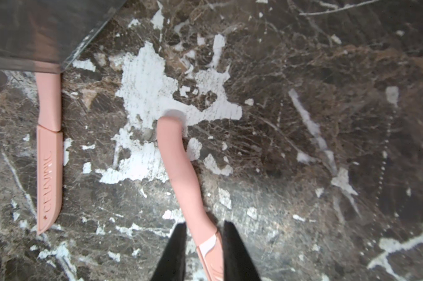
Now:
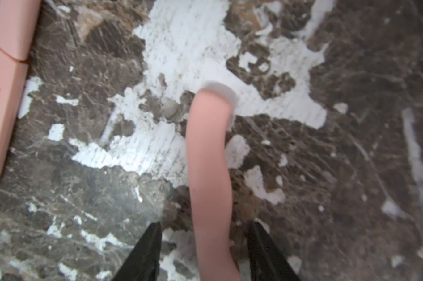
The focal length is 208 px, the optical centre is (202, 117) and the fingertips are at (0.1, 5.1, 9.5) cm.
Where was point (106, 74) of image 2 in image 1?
[106, 124]
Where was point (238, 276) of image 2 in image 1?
[215, 228]
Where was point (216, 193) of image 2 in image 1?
[186, 178]
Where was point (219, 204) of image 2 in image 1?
[190, 184]
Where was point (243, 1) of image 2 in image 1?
[172, 57]
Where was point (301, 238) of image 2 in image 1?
[251, 193]
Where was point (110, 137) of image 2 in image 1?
[118, 162]
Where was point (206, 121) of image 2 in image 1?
[167, 137]
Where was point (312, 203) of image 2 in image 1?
[250, 168]
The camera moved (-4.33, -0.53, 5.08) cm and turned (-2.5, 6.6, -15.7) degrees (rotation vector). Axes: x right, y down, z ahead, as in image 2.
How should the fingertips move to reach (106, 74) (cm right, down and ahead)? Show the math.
Same point in image 1: (106, 124)
Lens distortion: small
Corrected for the turn = (106, 124) rotated by (2.5, -6.6, 15.7) degrees = (78, 84)
Shift in x = 78 − 106 = -28 px
Pixels from centre = 78 − 202 = -124 px
Depth = (focal length × move right − pixels from centre × move ahead) ÷ shift = (208 × (-4.33) − (-124) × 5.08) ÷ (-28) = (-900.64 − (-629.92)) ÷ (-28) = -270.72 ÷ (-28) = 9.7 cm
Right of the camera = (x − centre x) × depth ÷ focal length = (106 − 202) × 9.7 ÷ 208 = -4.5 cm
Down from the camera = (y − centre y) × depth ÷ focal length = (74 − 117) × 9.7 ÷ 208 = -2.0 cm
From the fingertips = (right, down, depth) − fingertips = (-4.5, -2.0, 9.7) − (0.1, 5.1, 9.5) = (-4.6, -7.1, 0.2) cm
Would closing now pinch that exact spot? no
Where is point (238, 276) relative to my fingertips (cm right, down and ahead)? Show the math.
Same point in image 1: (215, 228)
Lens distortion: small
Corrected for the turn = (215, 228) rotated by (2.5, -6.6, 15.7) degrees = (162, 214)
Shift in x = 162 − 238 = -76 px
Pixels from centre = 162 − 202 = -40 px
Depth = (focal length × move right − pixels from centre × move ahead) ÷ shift = (208 × (-4.33) − (-40) × 5.08) ÷ (-76) = (-900.64 − (-203.2)) ÷ (-76) = -697.44 ÷ (-76) = 9.2 cm
Right of the camera ≈ 1.6 cm
Down from the camera ≈ 6.6 cm
From the fingertips = (right, down, depth) − fingertips = (1.6, 6.6, 9.2) − (0.1, 5.1, 9.5) = (1.5, 1.5, -0.3) cm
Would closing now pinch that exact spot? maybe
